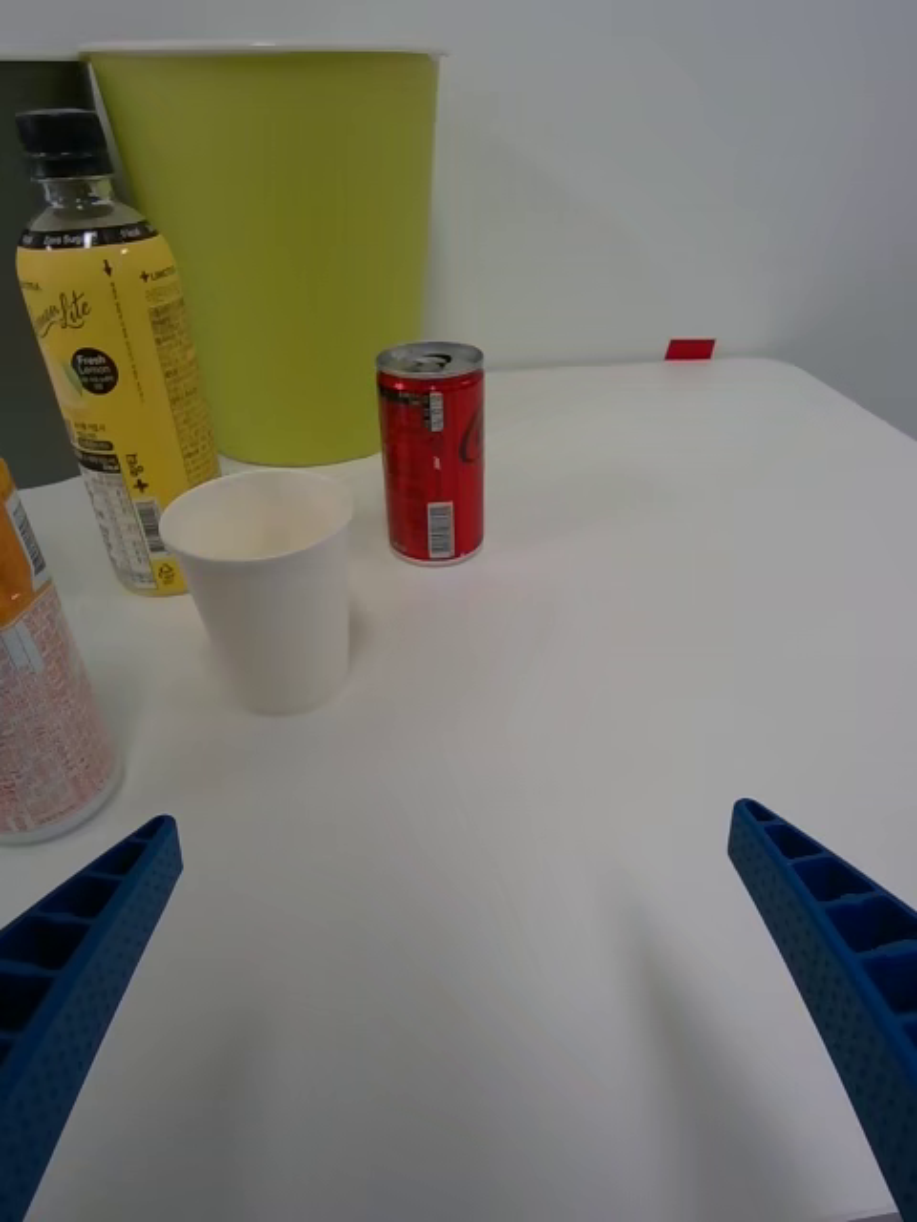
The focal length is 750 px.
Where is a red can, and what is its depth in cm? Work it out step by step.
Pixel: (434, 453)
Edge pixels: (430, 342), (430, 564)
Size in pixels = 564 − 342 = 222 px
Actual size ≈ 11.1 cm
Depth = focal length × actual size ÷ size in pixels = 750 × 11.1 ÷ 222 = 37.5 cm
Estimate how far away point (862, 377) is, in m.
0.711
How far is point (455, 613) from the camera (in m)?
0.364
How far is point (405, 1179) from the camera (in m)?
0.177
